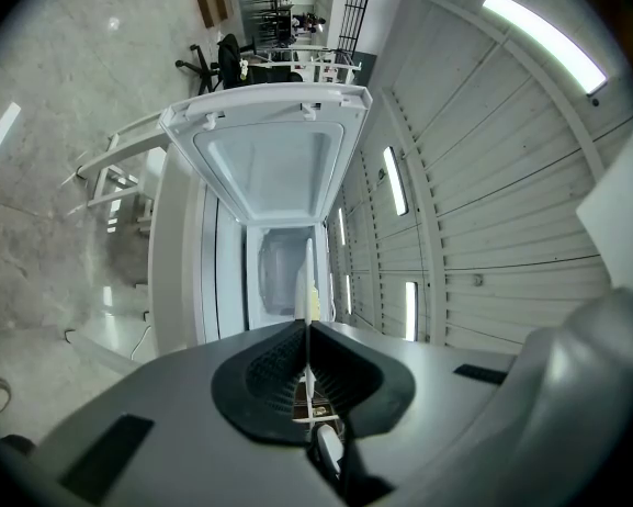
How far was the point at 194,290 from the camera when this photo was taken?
0.25 metres

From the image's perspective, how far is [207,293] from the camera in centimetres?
29.1

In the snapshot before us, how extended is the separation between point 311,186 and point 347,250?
4.98 metres

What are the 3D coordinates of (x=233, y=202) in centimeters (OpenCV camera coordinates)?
(-17.3, -10.6, 31.0)

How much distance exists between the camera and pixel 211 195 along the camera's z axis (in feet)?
0.98

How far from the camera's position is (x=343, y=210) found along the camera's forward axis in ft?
16.68

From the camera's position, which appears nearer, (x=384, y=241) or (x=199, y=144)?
(x=199, y=144)

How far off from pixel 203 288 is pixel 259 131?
0.29 meters

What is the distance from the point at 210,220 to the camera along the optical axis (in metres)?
0.30

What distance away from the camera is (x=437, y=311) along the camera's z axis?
1878mm

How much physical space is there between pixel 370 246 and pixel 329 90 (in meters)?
3.92

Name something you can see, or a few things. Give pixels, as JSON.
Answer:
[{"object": "plate", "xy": [305, 286]}]

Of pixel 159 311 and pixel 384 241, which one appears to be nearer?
pixel 159 311

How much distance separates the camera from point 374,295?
377.8cm

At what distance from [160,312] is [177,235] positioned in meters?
0.24

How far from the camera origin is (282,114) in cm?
14.0

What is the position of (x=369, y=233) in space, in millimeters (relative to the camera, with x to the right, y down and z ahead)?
(1260, -475, 3864)

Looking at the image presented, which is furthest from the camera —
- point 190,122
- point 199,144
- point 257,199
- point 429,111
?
point 429,111
